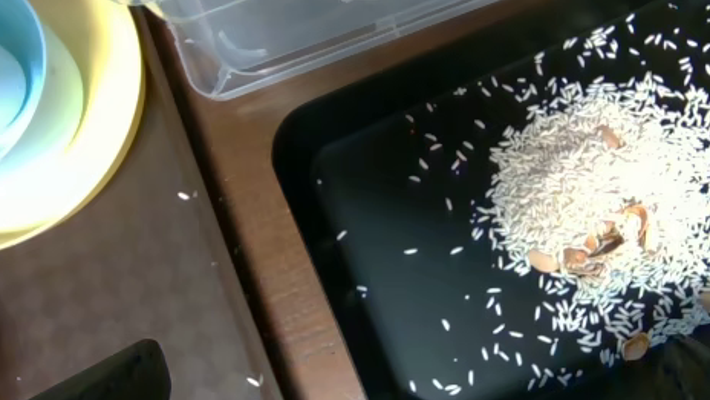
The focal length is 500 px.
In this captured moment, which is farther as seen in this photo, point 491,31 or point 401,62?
point 401,62

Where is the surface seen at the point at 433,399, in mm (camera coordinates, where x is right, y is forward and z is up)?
(40, 247, -100)

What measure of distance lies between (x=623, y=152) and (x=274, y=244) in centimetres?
19.3

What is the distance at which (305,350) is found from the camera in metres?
0.261

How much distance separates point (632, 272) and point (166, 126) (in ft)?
0.872

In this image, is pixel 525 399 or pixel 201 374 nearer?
pixel 525 399

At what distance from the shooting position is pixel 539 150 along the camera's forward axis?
0.258 metres

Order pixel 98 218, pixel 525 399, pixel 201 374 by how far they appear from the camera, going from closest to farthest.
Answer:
1. pixel 525 399
2. pixel 201 374
3. pixel 98 218

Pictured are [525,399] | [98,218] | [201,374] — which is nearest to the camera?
[525,399]

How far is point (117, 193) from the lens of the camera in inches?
11.46

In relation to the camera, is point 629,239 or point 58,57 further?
point 58,57

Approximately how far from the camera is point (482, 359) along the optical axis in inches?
9.70

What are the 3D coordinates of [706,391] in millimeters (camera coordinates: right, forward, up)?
(53, 70, -29)

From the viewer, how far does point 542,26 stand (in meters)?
0.257

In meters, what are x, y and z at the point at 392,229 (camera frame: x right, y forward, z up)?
(0.021, 0.264, -0.015)

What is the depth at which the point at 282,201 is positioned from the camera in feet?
0.905

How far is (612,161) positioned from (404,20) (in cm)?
13.7

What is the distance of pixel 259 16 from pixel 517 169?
15.0cm

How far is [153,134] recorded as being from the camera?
0.294 metres

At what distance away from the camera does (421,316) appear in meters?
0.254

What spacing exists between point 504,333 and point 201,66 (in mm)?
223

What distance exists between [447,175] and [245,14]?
127 millimetres

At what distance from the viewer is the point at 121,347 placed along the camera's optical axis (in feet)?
0.905
